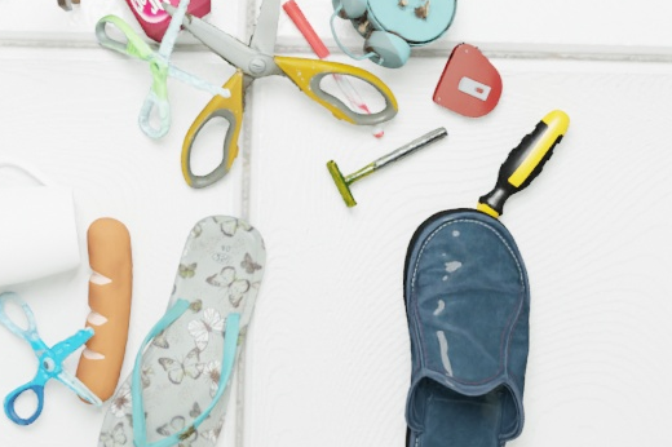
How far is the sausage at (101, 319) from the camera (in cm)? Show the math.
Edge pixels: (113, 217), (98, 397)
Real size parallel to the image plane: about 15.6 cm
Size in the image = sqrt((113 - 98)^2 + (397 - 217)^2) = 181 px
Focal length: about 1190 px
Depth = focal length * real size / size in the image = 1190 * 15.6 / 181 = 102.6 cm
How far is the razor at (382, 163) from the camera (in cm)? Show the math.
Edge pixels: (335, 186), (446, 130)
Real size parallel to the image plane: about 10.6 cm
Size in the image = sqrt((446 - 335)^2 + (186 - 130)^2) = 124 px
Depth = focal length * real size / size in the image = 1190 * 10.6 / 124 = 101.7 cm
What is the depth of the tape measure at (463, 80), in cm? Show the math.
Edge pixels: (477, 48), (450, 111)
Real size parallel to the image plane: about 5.9 cm
Size in the image = sqrt((477 - 450)^2 + (111 - 48)^2) = 69 px
Depth = focal length * real size / size in the image = 1190 * 5.9 / 69 = 101.8 cm
